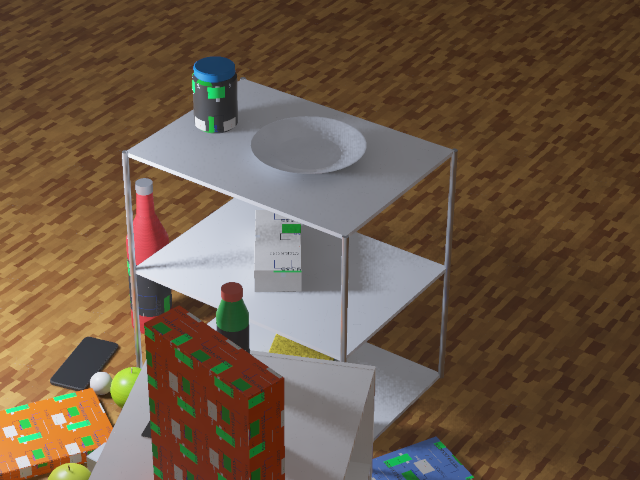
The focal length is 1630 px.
From the lens, pixel (x=66, y=422) is about 2.7 m away.
The jar at (x=215, y=94) has a depth from the camera of 2.6 m.
The range from the camera to the phone at (x=84, y=363) is 2.9 m.
The range from the camera to the box at (x=277, y=253) is 2.7 m.
The z-distance from the camera to the book at (x=420, y=463) is 2.7 m.
Measured in 3D, the distance from the book at (x=420, y=463) to the box at (x=277, y=253) is 0.4 m.
Straight-line distance, the phone at (x=84, y=363) to the jar at (x=215, y=94): 0.6 m.
